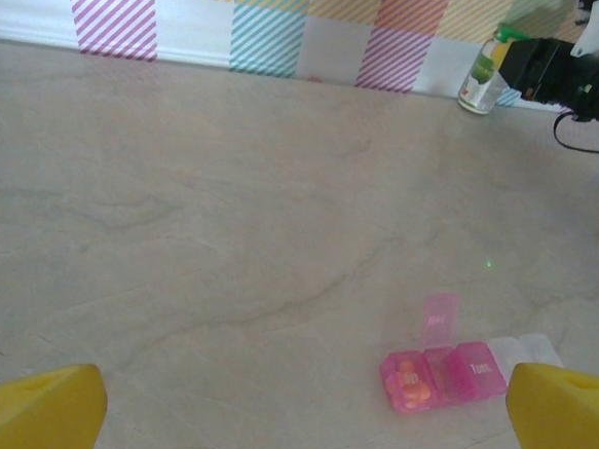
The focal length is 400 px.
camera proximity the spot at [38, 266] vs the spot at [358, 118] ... spot at [38, 266]
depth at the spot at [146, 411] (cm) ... 24.5
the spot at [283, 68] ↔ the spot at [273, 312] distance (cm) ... 35.5
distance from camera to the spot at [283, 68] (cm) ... 53.5
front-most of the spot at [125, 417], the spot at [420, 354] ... spot at [125, 417]
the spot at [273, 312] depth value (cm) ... 30.8
